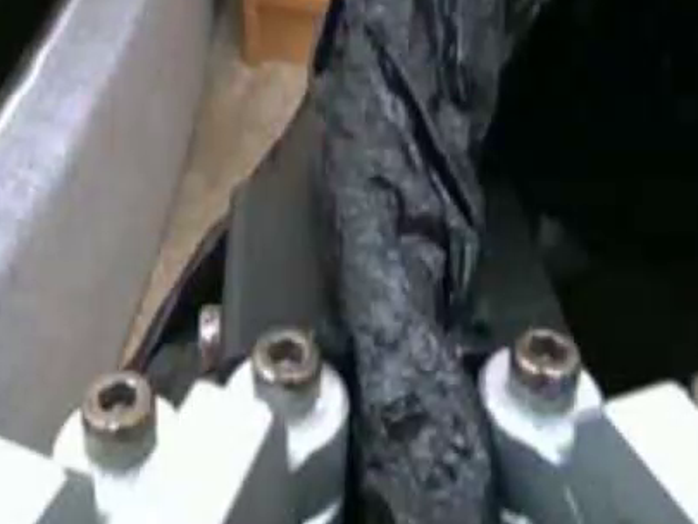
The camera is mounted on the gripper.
Input: From the camera, how far is the spot at (61, 300)? [millimeters]
Output: Looks like 493 mm.
Input: The spot at (111, 333) — depth? [millimeters]
Output: The camera is 576 mm from the spot at (111, 333).
Input: What depth would a depth sensor at the camera report for the spot at (112, 328)? [millimeters]
Output: Looks like 574 mm.
Input: What distance separates the spot at (252, 137) from the camera? [millimeters]
Output: Around 743 mm.
Input: What's the camera's distance to the spot at (126, 467)? [millimeters]
Output: Roughly 89 mm.
Input: Is the spot at (245, 59) less than 630 mm out from the lens? Write 1 for yes and 0 for no.
Output: 0
